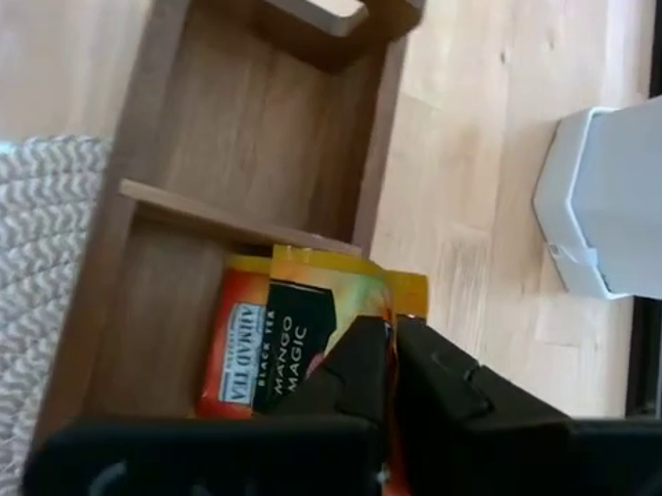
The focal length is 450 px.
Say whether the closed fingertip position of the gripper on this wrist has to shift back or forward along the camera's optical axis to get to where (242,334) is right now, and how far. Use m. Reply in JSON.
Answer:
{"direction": "forward", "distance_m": 0.027}

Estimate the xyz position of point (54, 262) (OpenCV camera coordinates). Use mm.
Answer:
(-89, 5, 146)

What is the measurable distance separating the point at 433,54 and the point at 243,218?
0.165m

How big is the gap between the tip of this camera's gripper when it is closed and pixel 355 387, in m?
0.043

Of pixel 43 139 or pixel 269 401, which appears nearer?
pixel 269 401

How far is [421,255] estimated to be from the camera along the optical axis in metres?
0.229

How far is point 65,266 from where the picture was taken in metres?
0.148

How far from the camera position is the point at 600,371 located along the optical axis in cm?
30.5

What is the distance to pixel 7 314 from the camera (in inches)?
5.49

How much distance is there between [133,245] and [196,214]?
45mm

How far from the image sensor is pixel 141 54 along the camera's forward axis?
0.383ft

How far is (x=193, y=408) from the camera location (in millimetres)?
161

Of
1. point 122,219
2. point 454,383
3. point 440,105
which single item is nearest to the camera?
point 454,383

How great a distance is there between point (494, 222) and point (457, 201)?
0.031 metres

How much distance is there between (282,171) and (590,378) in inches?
10.29

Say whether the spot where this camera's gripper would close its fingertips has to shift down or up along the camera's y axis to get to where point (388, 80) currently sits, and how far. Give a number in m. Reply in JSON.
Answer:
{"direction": "up", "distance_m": 0.076}

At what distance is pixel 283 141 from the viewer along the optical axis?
0.179m

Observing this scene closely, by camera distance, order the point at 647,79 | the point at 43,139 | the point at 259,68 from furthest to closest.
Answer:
the point at 647,79 > the point at 259,68 > the point at 43,139

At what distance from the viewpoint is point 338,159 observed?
16.9cm

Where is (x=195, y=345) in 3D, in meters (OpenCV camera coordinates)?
(-0.049, 0.035, 0.163)

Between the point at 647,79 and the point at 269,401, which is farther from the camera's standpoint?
the point at 647,79

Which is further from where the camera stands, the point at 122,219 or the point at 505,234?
the point at 505,234

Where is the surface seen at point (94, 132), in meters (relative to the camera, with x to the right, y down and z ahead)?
(-0.082, -0.040, 0.157)

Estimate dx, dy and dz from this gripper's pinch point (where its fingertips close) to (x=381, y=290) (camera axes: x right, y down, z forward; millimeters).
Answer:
(0, -8, 9)

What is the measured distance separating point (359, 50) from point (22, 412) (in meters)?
0.163

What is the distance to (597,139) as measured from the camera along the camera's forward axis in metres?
0.256

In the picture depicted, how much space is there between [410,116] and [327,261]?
130mm
